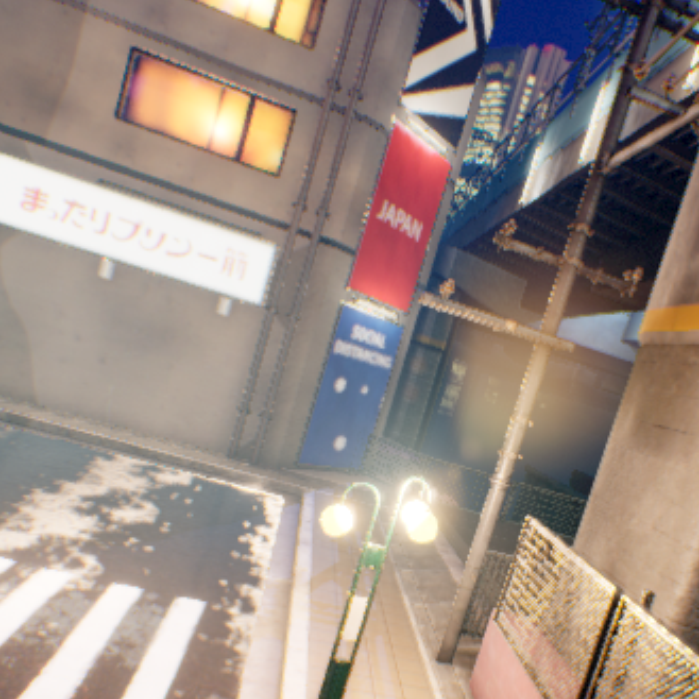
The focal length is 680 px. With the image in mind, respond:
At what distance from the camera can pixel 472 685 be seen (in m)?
7.12

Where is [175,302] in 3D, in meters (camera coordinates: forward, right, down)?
(17.50, -3.96, -0.93)

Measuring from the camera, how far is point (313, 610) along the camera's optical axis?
8556 mm

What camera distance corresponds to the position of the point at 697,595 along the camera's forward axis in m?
6.28

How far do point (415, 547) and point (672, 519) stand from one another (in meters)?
6.53

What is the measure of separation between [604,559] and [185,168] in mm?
13467

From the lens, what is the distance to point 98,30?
17.5m

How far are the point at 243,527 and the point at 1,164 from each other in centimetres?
1017

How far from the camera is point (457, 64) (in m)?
19.3

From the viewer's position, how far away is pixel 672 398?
25.4ft

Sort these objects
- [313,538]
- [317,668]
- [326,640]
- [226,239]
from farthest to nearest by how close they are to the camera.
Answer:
[226,239], [313,538], [326,640], [317,668]

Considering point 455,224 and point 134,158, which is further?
point 455,224

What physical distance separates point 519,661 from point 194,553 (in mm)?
6033

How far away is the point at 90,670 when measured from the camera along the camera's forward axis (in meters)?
6.41

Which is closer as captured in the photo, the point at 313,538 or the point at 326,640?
the point at 326,640

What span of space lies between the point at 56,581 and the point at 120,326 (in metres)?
9.92

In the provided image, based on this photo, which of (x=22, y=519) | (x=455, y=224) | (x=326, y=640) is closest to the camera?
(x=326, y=640)

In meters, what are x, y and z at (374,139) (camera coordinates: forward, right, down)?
(17.79, 0.80, -4.95)

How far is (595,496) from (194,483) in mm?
8750

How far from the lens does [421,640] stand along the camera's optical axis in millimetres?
8381

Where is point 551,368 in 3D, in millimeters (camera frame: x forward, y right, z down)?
(73875, 22736, 2292)

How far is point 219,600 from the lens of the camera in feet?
28.7

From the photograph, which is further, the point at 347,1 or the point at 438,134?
the point at 438,134
